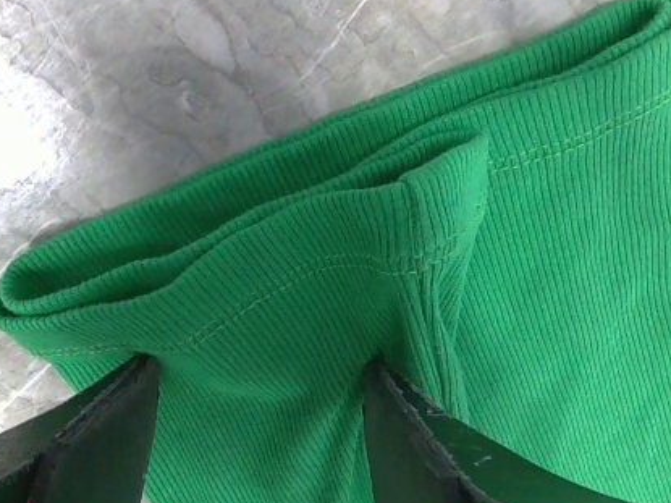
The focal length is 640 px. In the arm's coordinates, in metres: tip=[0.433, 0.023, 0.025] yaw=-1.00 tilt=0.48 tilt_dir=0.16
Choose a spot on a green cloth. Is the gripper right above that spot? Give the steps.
Green cloth: at (506, 227)
Where the gripper would land: (255, 359)
Error right in the picture ≈ 0.062 m
Error up in the picture ≈ 0.029 m
Picture right, in the arm's axes = (cos(yaw), sin(yaw)) = (cos(-1.00), sin(-1.00)) = (0.540, -0.841)
Picture up, in the arm's axes = (-sin(yaw), cos(yaw)) = (0.841, 0.540)
Move = error right × picture right + error up × picture up = 0.062 × (0.540, -0.841) + 0.029 × (0.841, 0.540) = (0.058, -0.036) m
New position = tip + move = (0.433, 0.023) + (0.058, -0.036) = (0.491, -0.013) m
Distance to move = √(0.058² + (-0.036)²) = 0.068 m
Lined up (within 0.02 m)? 0.068 ≥ 0.02, so no
